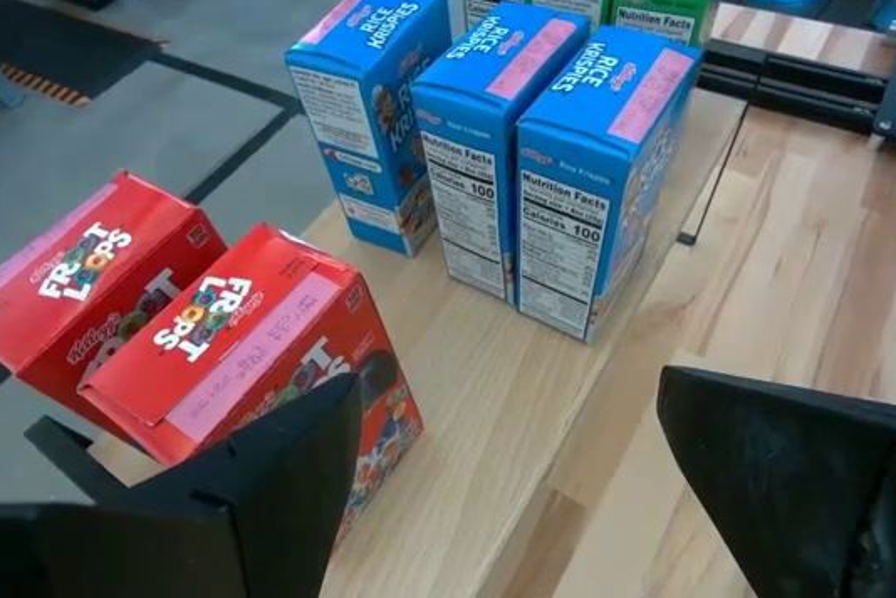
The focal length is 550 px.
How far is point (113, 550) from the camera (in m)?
0.042
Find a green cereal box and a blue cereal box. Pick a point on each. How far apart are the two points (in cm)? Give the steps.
Green cereal box: at (656, 17), depth ≈ 25.5 cm
Blue cereal box: at (599, 125), depth ≈ 18.7 cm
Gap in the image plane ≈ 8.6 cm
Depth gap = 25.5 - 18.7 = 6.8 cm
Straight-line distance = sqrt(gap in the image plane^2 + depth gap^2) = sqrt(8.6^2 + 6.8^2) = 11.0 cm
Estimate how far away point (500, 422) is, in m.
0.259
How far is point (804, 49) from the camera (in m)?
0.638
